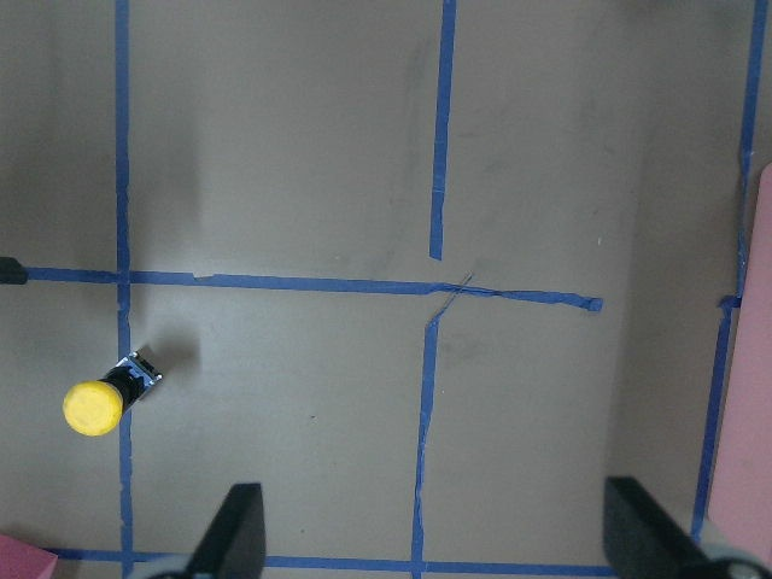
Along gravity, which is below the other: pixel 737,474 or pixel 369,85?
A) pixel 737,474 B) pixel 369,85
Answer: B) pixel 369,85
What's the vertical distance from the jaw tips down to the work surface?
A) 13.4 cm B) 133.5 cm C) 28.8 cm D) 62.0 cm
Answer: C) 28.8 cm
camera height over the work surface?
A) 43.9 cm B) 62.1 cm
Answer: A) 43.9 cm
